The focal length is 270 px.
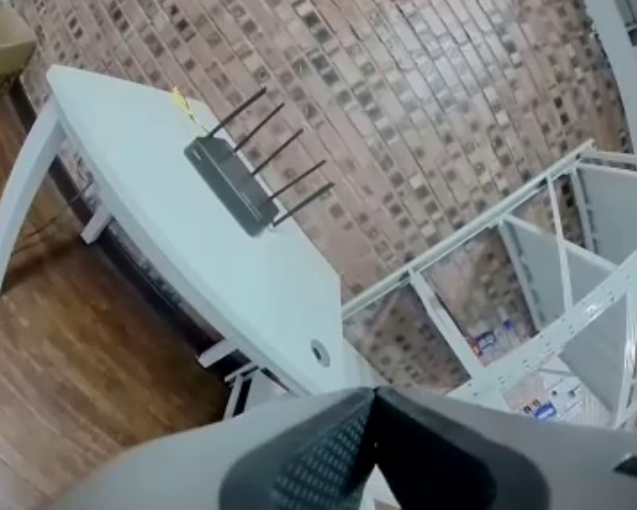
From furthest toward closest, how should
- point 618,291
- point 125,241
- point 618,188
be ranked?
point 125,241 → point 618,188 → point 618,291

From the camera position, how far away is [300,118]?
0.886 meters

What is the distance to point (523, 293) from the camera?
1099mm

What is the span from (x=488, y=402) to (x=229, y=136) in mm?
1102

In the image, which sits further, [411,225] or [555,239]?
[411,225]

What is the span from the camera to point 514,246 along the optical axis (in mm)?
952

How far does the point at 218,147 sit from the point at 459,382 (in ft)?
5.278

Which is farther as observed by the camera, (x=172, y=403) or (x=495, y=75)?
(x=172, y=403)

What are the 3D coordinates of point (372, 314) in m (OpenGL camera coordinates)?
(0.234, -0.270, -1.170)

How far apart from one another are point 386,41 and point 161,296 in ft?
4.548

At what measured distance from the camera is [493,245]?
1.020 meters

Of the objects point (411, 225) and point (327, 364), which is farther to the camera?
point (411, 225)

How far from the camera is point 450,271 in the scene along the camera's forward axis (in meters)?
1.076

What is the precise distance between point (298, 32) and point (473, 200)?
915mm

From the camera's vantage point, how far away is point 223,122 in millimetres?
650

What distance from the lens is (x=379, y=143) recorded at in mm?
901

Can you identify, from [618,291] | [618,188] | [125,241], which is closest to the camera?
[618,291]

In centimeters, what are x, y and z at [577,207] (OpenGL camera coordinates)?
(124.3, 23.0, -92.6)

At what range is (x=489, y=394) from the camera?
1.524 feet

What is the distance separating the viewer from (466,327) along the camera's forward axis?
46.61 inches

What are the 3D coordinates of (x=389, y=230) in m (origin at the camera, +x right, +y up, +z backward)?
(0.277, 0.095, -1.020)

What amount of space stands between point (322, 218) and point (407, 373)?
3.059 ft

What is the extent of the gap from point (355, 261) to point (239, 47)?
35.74 inches
